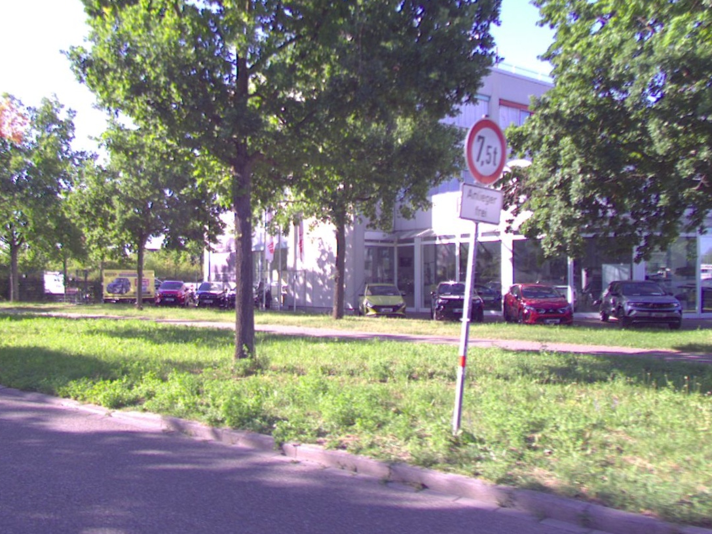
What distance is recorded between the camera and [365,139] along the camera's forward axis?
1191 cm

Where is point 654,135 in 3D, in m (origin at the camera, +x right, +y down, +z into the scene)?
(5.89, -2.53, 13.61)

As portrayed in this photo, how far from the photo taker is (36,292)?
45.4 m

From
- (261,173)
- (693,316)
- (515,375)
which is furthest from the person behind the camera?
(693,316)

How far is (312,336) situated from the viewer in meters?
18.6

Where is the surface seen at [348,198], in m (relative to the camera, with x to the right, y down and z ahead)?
(-0.28, -2.33, 22.81)

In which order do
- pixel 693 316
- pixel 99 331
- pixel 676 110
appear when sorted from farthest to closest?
pixel 693 316, pixel 99 331, pixel 676 110

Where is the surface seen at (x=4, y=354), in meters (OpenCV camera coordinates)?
(-7.13, 1.73, 12.67)

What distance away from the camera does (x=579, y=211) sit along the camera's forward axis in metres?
15.0

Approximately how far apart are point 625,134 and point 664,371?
5.33 metres

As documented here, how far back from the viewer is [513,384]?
9.97 meters

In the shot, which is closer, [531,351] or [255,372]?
[255,372]

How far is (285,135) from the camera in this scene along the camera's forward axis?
10.6 meters

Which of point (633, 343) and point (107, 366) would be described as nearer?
point (107, 366)

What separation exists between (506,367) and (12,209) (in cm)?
1600

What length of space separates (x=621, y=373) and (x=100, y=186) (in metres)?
24.7

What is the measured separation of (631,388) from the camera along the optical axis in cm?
937

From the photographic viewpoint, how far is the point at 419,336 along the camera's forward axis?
18.4 meters

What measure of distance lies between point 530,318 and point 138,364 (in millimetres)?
15408

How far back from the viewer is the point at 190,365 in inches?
431

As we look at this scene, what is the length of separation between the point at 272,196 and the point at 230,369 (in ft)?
18.2

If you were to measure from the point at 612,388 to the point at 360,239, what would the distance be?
22110 mm
